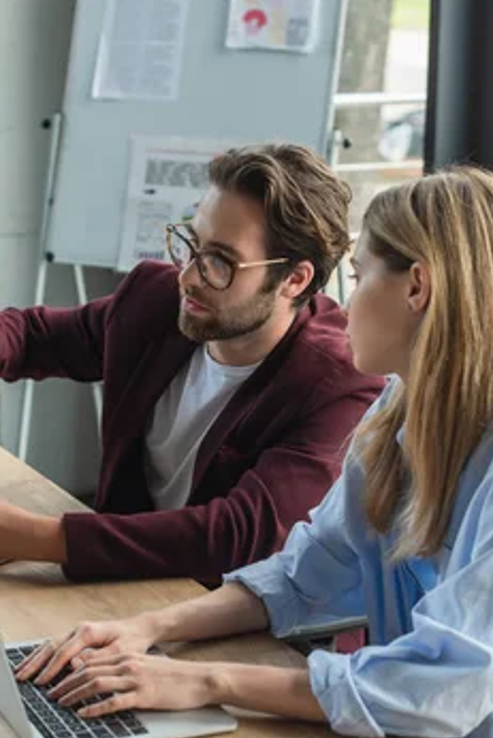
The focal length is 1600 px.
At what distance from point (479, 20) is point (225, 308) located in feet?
4.84

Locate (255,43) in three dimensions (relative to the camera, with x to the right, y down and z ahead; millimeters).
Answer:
(19, -723, 3585)

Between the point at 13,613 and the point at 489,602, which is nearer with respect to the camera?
the point at 489,602

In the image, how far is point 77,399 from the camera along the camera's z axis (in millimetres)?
4206

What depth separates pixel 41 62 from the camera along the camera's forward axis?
4.03m

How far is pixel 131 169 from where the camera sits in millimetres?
3767

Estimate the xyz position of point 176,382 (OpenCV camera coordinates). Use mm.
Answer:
(-104, 21, 2368)

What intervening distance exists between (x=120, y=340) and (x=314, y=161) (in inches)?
16.3

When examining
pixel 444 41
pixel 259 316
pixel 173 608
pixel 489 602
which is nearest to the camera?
pixel 489 602

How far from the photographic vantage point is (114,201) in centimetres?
379

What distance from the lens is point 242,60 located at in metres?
3.61

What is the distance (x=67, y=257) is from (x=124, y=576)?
1.95 m

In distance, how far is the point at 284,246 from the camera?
86.1 inches

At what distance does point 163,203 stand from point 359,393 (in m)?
1.63

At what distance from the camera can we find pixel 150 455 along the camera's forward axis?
2381mm

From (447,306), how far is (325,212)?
606 mm

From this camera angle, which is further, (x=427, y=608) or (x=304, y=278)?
(x=304, y=278)

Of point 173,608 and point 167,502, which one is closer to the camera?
point 173,608

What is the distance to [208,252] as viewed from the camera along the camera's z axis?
2.17 meters

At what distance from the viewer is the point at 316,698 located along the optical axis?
154cm

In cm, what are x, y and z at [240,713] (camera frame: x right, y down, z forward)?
(-1, 34, 158)

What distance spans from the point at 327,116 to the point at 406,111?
1.19ft

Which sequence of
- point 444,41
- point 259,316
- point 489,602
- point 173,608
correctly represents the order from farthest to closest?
1. point 444,41
2. point 259,316
3. point 173,608
4. point 489,602
